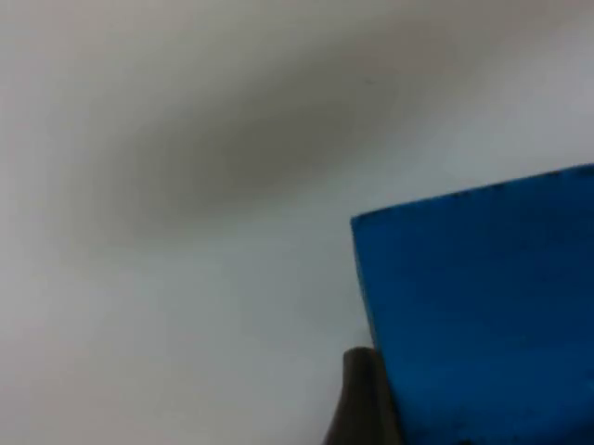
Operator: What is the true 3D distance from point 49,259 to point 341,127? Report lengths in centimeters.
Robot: Around 9.2 cm
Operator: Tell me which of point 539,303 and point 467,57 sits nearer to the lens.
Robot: Point 539,303
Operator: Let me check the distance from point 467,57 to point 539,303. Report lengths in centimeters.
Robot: Around 9.8 cm
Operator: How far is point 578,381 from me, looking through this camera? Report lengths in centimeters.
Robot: Around 9.4 cm
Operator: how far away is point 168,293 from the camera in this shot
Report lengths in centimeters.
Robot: Around 15.6 cm
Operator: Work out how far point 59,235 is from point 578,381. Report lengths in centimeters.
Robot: Around 13.5 cm
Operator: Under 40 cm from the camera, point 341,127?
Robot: Yes
